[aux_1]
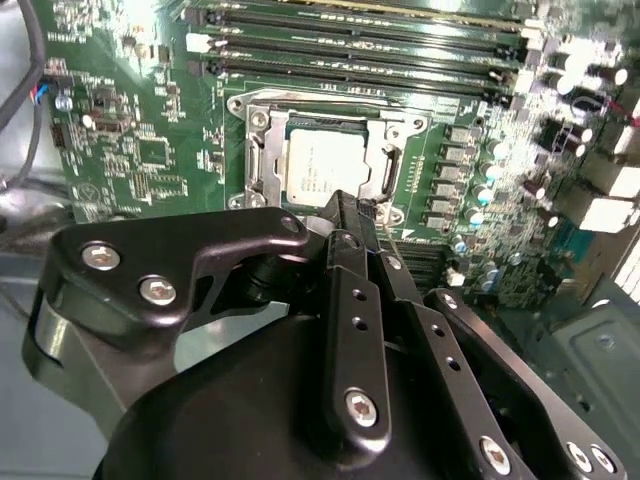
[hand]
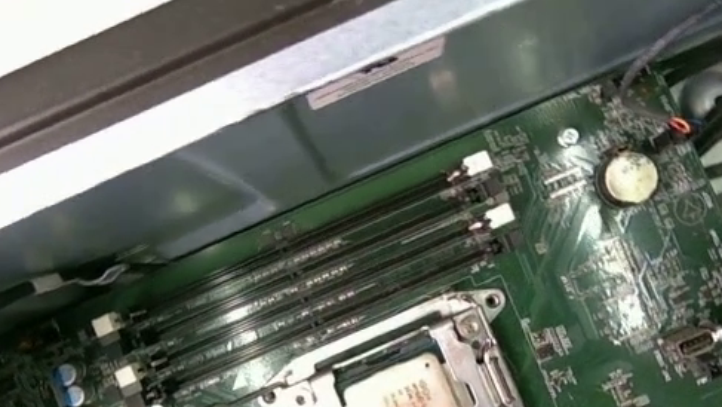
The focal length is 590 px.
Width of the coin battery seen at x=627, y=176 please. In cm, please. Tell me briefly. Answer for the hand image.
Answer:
The coin battery seen at x=627, y=176 is approximately 2.3 centimeters in width.
